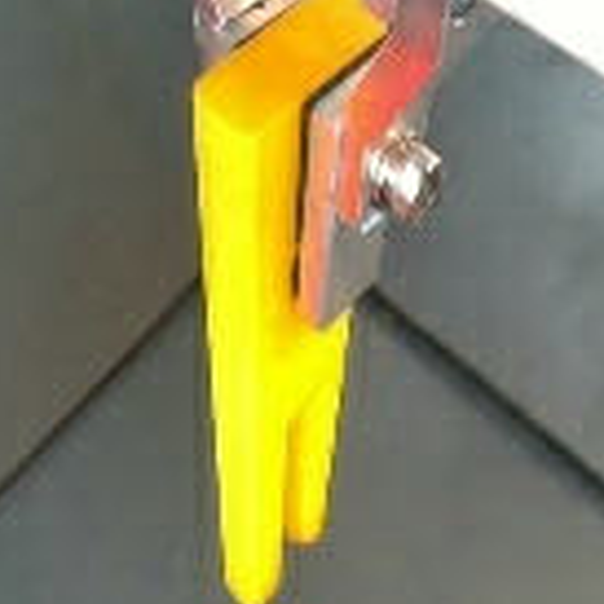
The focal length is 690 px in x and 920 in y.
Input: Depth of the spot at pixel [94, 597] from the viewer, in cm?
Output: 32.9cm
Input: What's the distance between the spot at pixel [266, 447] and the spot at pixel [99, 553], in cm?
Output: 20.2cm
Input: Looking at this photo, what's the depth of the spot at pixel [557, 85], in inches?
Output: 15.5in
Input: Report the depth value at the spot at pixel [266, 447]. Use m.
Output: 0.176m
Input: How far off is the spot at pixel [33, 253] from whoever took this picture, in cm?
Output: 35.8cm
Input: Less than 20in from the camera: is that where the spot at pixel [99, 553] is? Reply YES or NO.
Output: YES
